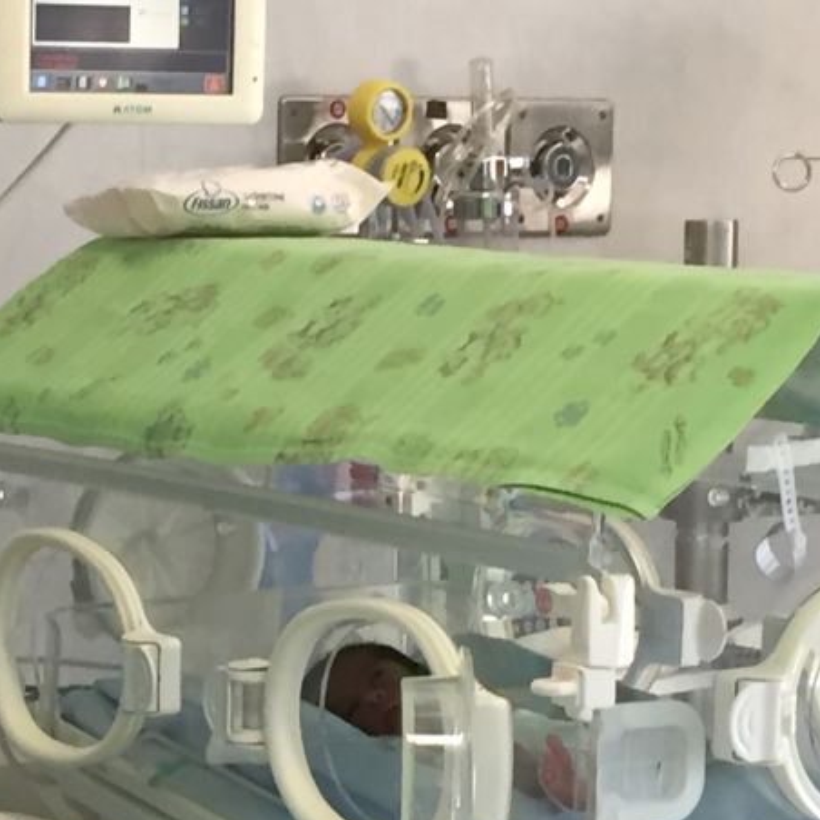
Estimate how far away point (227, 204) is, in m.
1.68
